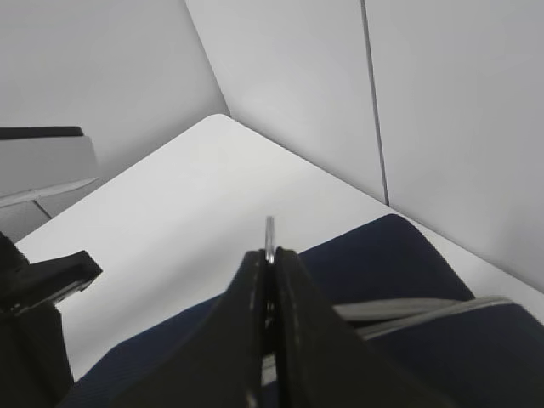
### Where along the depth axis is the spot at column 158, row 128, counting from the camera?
About 786 mm

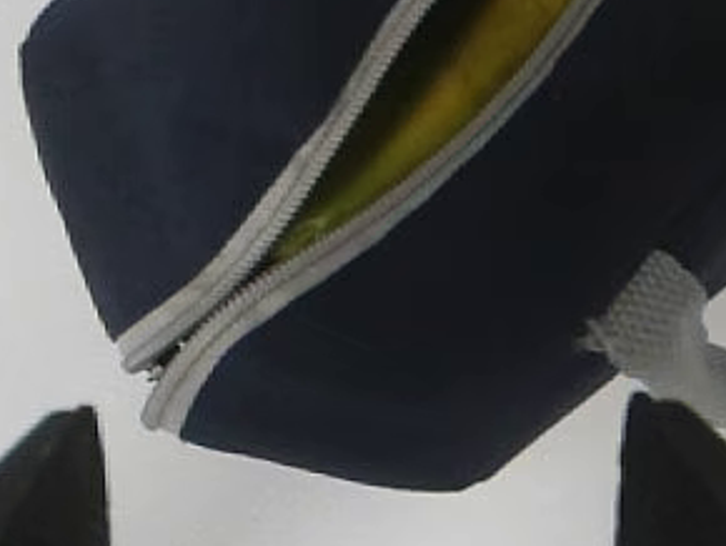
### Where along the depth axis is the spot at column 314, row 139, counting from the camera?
About 148 mm

